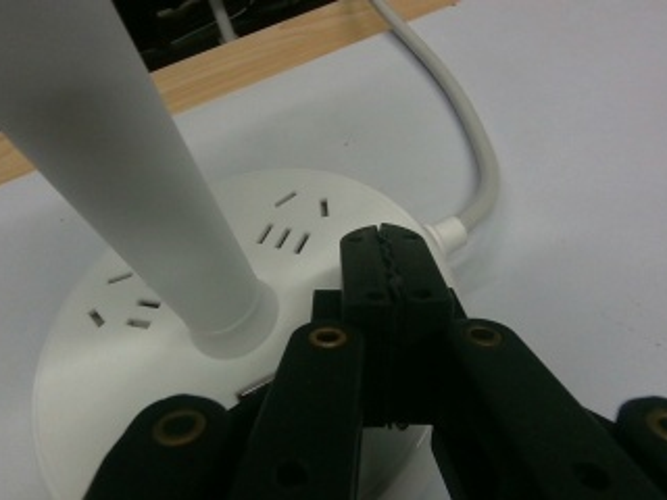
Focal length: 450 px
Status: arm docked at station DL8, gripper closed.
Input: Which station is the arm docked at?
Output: The arm is docked at station DL8.
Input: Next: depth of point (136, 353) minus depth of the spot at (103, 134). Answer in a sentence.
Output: Point (136, 353) sits deeper in the scene than the spot at (103, 134), by 54 mm.
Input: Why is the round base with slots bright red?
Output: It's white, not red.
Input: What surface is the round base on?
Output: It sits on a plain white surface with a wood-coloured strip along one edge.
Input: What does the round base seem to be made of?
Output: Smooth white plastic
